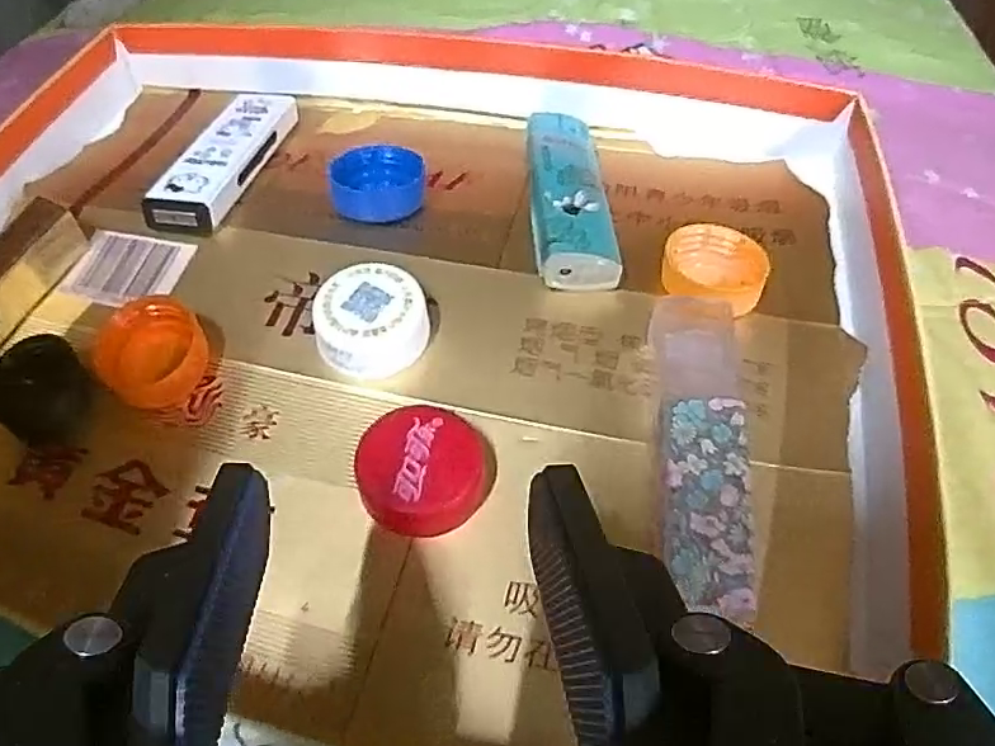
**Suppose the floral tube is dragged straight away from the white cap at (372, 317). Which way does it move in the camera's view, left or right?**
Right

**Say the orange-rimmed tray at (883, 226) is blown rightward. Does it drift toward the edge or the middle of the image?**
The edge

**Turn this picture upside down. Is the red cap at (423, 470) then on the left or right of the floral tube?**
Right

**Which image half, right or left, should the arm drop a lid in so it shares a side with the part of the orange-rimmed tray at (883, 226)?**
Right

